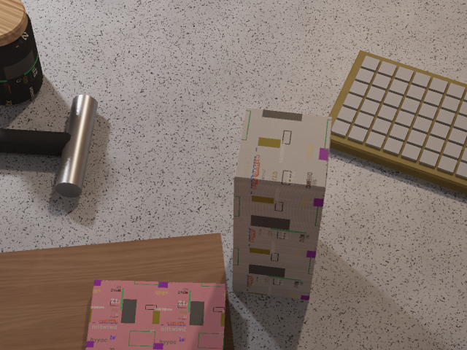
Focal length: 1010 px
From the camera, how far is the hammer @ column 60, row 144 in centimetres? Digits only. 102.0
The box @ column 279, row 201 — depth in centimetres? Digits only. 81.7
Are the camera and the spot at column 31, row 227 separated by more than 200cm? (Y/N) N.
How far is the hammer @ column 60, row 144 located from the box @ column 279, row 201 in centimetres? Digits only. 29.8
Which is nearer in depth, the spot at column 85, row 14 or the spot at column 344, row 256? spot at column 344, row 256
Depth reading at the spot at column 327, row 208 in centimetres? Digits only. 100.7
